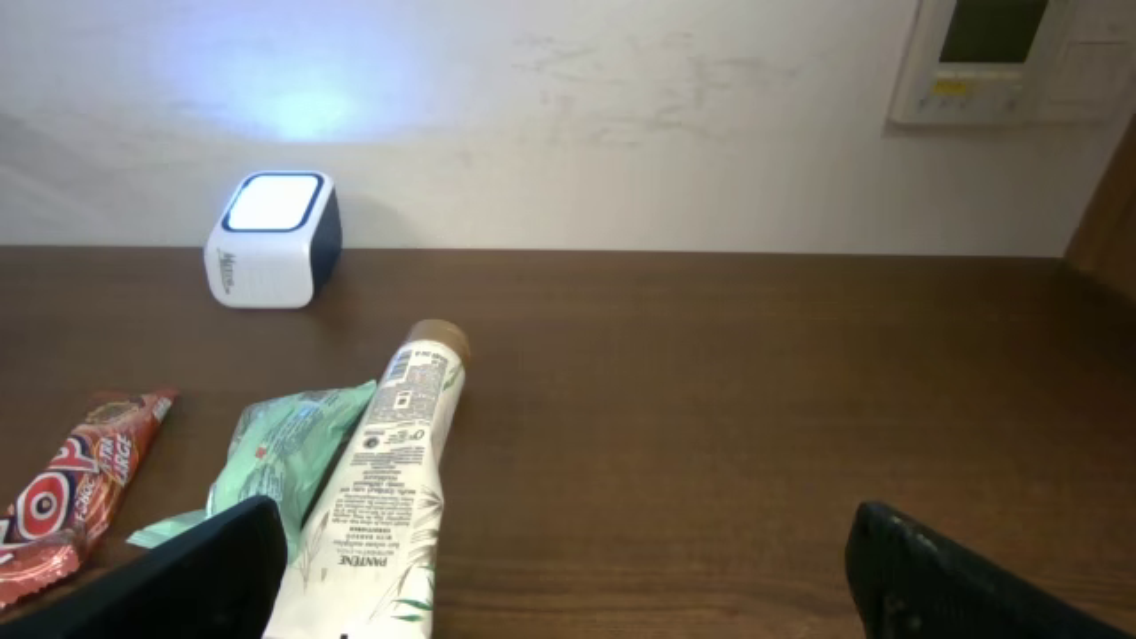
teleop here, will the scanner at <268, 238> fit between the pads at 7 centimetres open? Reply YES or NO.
NO

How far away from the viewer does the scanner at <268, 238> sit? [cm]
About 48.5 centimetres.

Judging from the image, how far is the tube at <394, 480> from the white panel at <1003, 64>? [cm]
The distance is about 64.9 centimetres.

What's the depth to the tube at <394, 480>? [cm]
Around 28.2 centimetres.

